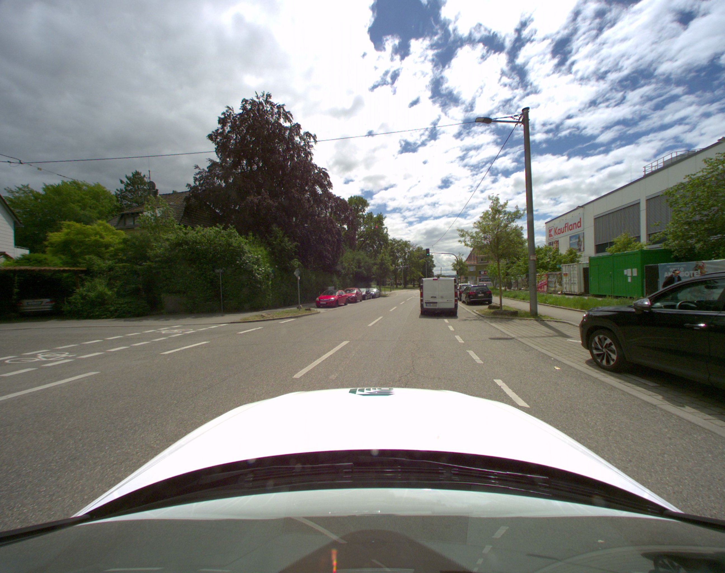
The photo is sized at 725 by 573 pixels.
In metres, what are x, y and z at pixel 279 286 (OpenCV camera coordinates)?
(-6.92, 0.16, 21.23)

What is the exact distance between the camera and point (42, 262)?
18251 millimetres

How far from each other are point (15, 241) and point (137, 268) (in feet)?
58.8

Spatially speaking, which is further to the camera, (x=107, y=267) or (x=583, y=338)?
(x=107, y=267)

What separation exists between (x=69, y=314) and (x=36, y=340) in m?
9.01

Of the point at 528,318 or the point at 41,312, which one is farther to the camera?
the point at 41,312

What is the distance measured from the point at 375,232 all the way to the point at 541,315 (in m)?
41.8

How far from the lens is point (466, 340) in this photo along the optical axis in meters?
7.65

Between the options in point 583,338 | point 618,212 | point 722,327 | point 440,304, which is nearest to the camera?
point 722,327

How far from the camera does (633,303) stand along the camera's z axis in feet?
13.5

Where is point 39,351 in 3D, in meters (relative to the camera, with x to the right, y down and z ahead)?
(-9.50, 1.91, 7.86)

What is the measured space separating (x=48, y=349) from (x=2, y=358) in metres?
0.99

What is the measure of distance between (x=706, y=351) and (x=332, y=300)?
19.5 m

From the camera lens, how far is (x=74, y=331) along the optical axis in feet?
37.8

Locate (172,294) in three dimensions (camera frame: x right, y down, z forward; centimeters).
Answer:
(-1220, 57, 1698)

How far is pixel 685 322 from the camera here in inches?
135

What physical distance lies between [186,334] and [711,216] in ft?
84.4

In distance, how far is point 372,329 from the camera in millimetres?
9506

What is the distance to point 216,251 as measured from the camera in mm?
18309

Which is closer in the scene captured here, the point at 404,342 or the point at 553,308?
the point at 404,342

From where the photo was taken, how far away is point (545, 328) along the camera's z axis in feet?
29.1

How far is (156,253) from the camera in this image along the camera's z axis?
16.7 meters

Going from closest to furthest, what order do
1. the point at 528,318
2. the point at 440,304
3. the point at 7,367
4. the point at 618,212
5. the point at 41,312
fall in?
the point at 7,367 → the point at 528,318 → the point at 440,304 → the point at 41,312 → the point at 618,212
